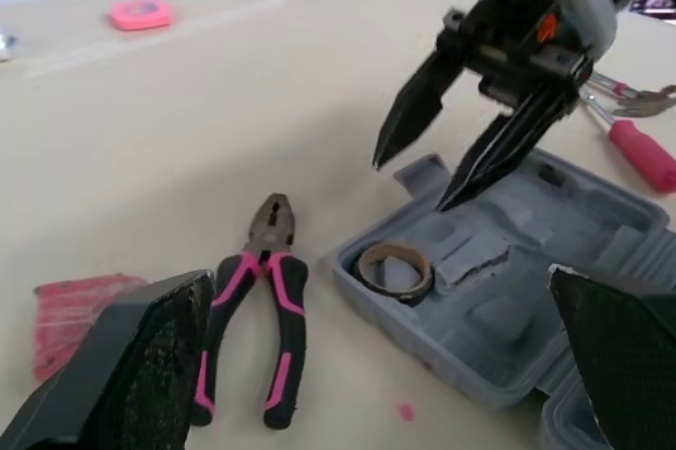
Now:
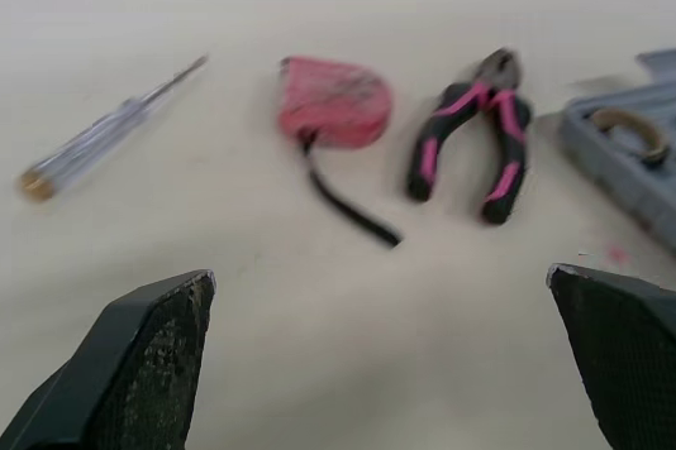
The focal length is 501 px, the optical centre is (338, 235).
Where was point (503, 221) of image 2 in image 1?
[288, 424]
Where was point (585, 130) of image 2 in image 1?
[353, 282]
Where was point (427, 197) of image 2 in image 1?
[209, 420]
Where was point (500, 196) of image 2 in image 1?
[277, 402]
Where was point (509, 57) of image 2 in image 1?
[279, 204]
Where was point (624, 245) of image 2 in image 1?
[410, 400]
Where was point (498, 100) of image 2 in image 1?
[270, 266]
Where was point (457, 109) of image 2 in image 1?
[228, 296]
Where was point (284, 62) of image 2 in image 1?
[38, 290]
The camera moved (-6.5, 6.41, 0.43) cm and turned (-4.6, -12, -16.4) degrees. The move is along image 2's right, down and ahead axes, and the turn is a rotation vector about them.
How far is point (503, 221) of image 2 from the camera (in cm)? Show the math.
In image 1: (288, 424)
Lens distortion: small
Without the rotation = (288, 424) rotated by (4.6, 12, 16.4) degrees = (348, 372)
Shift in x = 348 - 503 = -155 px
Pixels from centre = 348 - 338 = 10 px
Depth = (focal length * move right - pixels from centre * move ahead) / shift = (501 * (-6.5) - 10 * 0.43) / (-155) = (-3256.5 - 4.3) / (-155) = -3260.8 / (-155) = 21.0 cm
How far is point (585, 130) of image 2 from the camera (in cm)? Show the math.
In image 1: (353, 282)
Lens distortion: small
Without the rotation = (353, 282) rotated by (4.6, 12, 16.4) degrees = (450, 260)
Shift in x = 450 - 585 = -135 px
Pixels from centre = 450 - 338 = 112 px
Depth = (focal length * move right - pixels from centre * move ahead) / shift = (501 * (-6.5) - 112 * 0.43) / (-135) = (-3256.5 - 48.16) / (-135) = -3304.66 / (-135) = 24.5 cm
